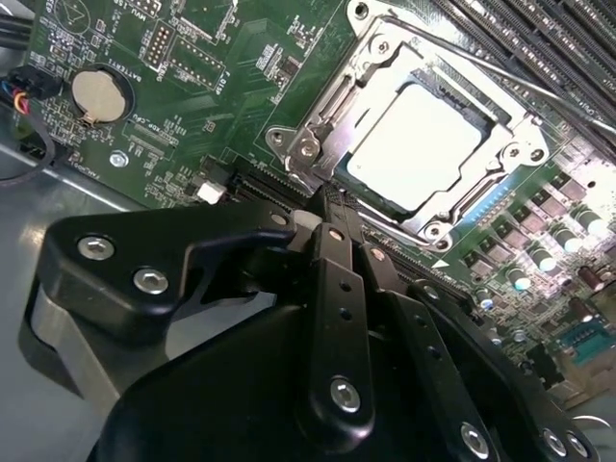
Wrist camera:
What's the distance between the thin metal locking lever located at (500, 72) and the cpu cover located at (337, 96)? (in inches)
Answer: approx. 2.4 in
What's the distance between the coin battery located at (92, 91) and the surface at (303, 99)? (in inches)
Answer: approx. 3.2 in
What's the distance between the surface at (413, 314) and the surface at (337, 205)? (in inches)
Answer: approx. 2.3 in
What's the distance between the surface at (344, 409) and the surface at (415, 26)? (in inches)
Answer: approx. 5.0 in
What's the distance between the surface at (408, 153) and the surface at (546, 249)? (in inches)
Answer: approx. 3.6 in
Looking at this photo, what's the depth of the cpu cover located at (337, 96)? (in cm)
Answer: approx. 14.2 cm
